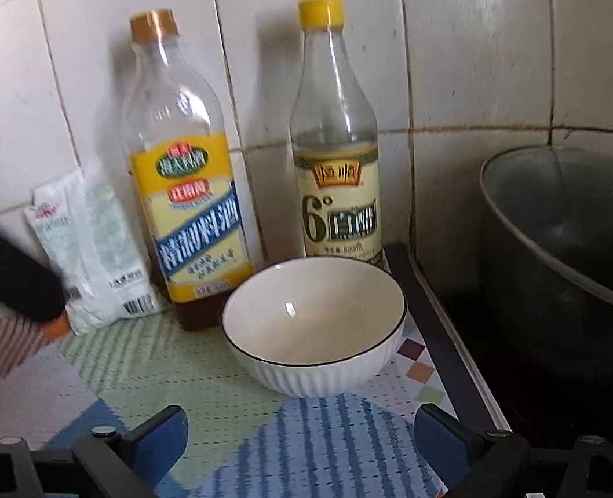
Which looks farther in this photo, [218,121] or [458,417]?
[218,121]

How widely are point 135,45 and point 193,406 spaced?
0.907ft

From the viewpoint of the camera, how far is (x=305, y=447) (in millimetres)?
240

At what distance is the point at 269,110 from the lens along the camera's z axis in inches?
14.50

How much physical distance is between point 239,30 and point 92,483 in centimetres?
35.4

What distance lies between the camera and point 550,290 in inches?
9.05

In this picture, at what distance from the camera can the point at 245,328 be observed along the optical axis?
0.295m

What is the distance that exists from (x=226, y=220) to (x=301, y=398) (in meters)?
0.150

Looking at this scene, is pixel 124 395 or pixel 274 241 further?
pixel 274 241

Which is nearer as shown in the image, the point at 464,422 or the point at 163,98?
the point at 464,422

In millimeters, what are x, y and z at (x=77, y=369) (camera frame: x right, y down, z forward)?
(-203, 99, 329)

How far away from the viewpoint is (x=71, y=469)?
73 mm

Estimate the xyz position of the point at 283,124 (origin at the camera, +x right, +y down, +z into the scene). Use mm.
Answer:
(-21, -113, 377)

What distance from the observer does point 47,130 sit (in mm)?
344

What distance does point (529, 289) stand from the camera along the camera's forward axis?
248 mm

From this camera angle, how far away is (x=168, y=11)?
0.914 ft

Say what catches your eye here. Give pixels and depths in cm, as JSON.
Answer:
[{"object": "patterned mat", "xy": [115, 377], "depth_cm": 31.5}, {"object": "tiled wall", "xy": [469, 29], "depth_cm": 34.4}]

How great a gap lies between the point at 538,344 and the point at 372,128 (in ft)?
0.645
